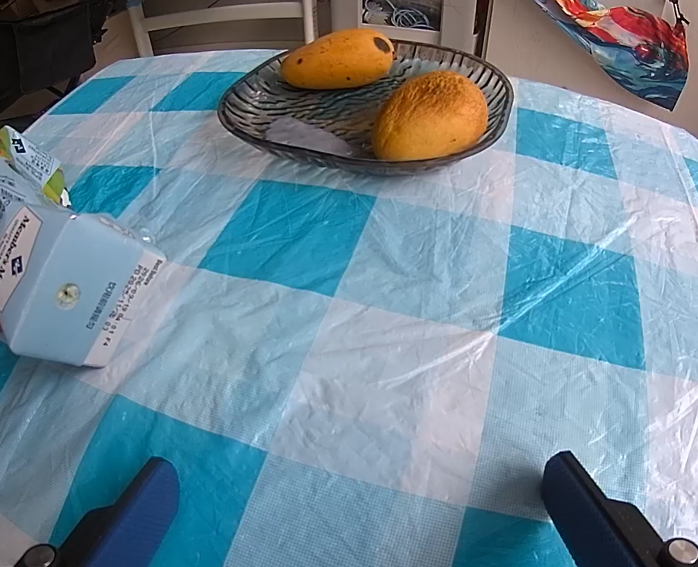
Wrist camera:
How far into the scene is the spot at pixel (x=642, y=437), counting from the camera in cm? 10.6 cm
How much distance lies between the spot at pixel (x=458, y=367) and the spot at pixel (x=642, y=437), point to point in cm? 6.3 cm
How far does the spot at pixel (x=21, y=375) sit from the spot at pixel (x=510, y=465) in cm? 16.6 cm
